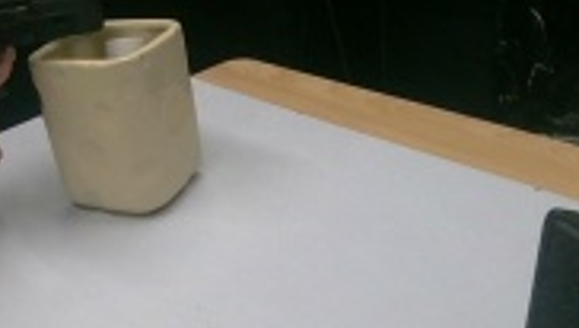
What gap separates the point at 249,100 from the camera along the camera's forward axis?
1.990ft

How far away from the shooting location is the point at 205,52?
4.341ft

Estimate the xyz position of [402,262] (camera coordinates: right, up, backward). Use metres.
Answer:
(0.059, -0.054, -0.385)

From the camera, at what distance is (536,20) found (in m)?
1.92

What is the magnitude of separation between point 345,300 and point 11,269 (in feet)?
0.66

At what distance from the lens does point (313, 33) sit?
5.197ft

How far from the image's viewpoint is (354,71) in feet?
5.70

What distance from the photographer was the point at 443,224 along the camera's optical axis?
413 mm

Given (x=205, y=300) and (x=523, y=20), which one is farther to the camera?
(x=523, y=20)

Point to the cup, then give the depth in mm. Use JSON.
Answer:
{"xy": [119, 116], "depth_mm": 407}

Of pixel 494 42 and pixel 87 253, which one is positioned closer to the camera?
pixel 87 253

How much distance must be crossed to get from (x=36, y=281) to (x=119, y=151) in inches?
3.68

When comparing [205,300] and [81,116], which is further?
[81,116]

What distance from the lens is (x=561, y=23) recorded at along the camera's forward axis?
79.67 inches

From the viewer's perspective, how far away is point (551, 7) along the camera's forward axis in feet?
6.50

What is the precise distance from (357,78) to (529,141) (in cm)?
124.2

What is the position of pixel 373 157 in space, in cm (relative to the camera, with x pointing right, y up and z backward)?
(5.6, 0.4, -49.3)

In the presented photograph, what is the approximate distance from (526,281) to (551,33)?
177.2cm
